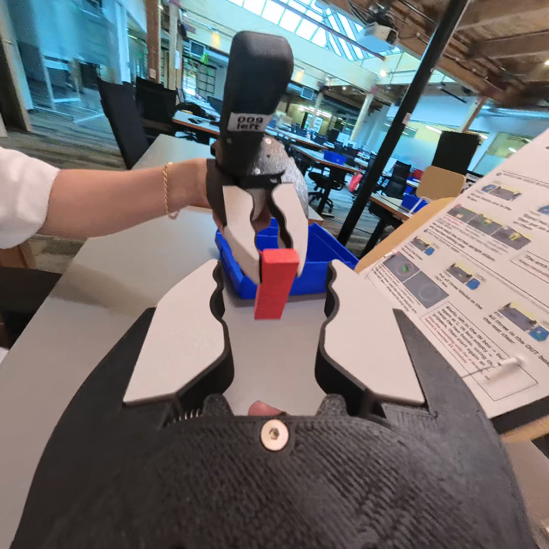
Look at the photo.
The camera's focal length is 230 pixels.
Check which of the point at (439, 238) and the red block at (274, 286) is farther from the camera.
the point at (439, 238)
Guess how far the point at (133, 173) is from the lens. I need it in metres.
It's about 0.295 metres away.
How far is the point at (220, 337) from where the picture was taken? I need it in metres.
Around 0.078 metres.
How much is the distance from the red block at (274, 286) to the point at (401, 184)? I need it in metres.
Roughly 4.879 metres.
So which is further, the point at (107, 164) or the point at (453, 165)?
The point at (107, 164) is further.
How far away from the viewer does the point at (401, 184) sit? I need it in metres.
It's 4.182 metres away.
